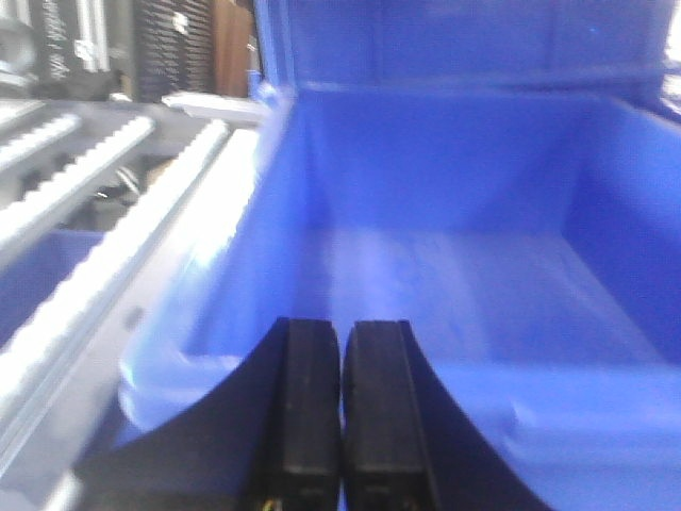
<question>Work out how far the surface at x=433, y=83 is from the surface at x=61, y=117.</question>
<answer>784 mm</answer>
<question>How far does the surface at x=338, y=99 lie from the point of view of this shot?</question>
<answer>568 mm</answer>
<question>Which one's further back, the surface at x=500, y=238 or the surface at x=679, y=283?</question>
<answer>the surface at x=500, y=238</answer>
